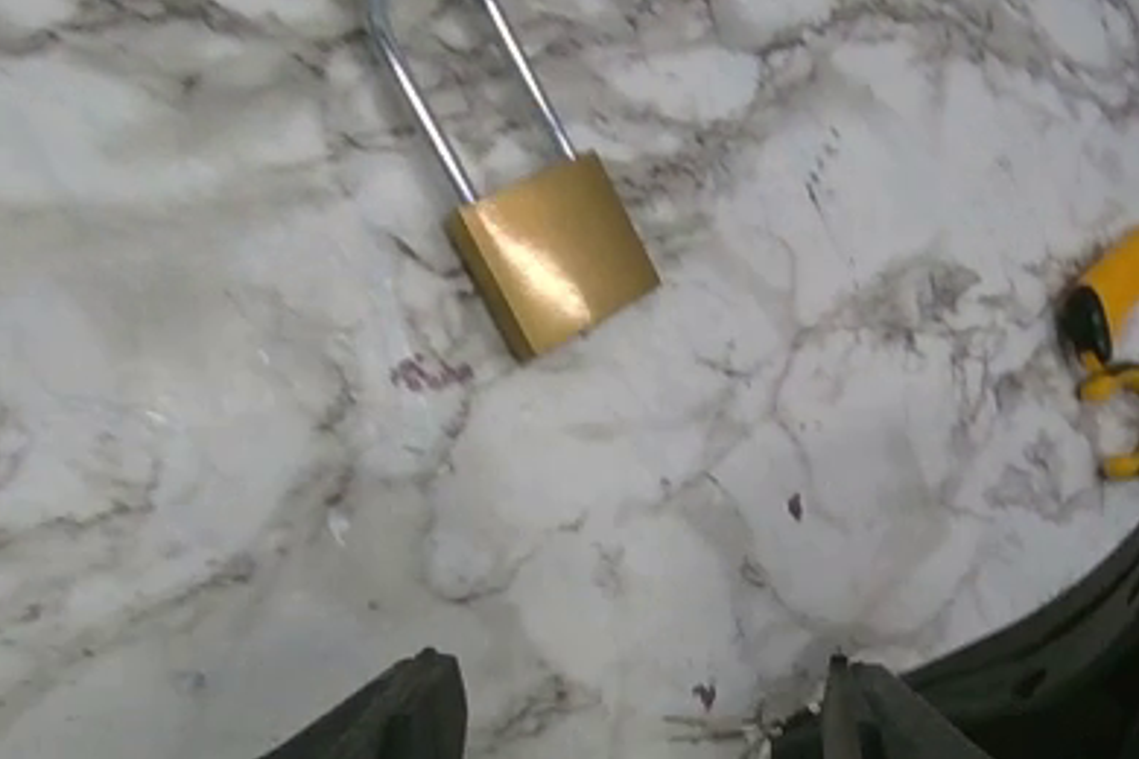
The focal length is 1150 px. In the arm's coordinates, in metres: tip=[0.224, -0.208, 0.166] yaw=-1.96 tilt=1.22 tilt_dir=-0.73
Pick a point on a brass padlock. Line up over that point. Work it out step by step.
Brass padlock: at (556, 258)
Where the gripper would land: (207, 730)
Offset right in the image ≈ 0.077 m
Offset up in the image ≈ 0.133 m
Image right, in the arm's axes = (cos(yaw), sin(yaw)) = (cos(-1.96), sin(-1.96)) = (-0.379, -0.925)
Image up, in the arm's axes = (-sin(yaw), cos(yaw)) = (0.925, -0.379)
Move = offset right × image right + offset up × image up = 0.077 × (-0.379, -0.925) + 0.133 × (0.925, -0.379) = (0.094, -0.122) m
Target = tip + move = (0.224, -0.208) + (0.094, -0.122) = (0.318, -0.330) m
Distance to move = √(0.094² + (-0.122)²) = 0.154 m
Lined up before moving (within 0.02 m)? 0.154 ≥ 0.02, so no
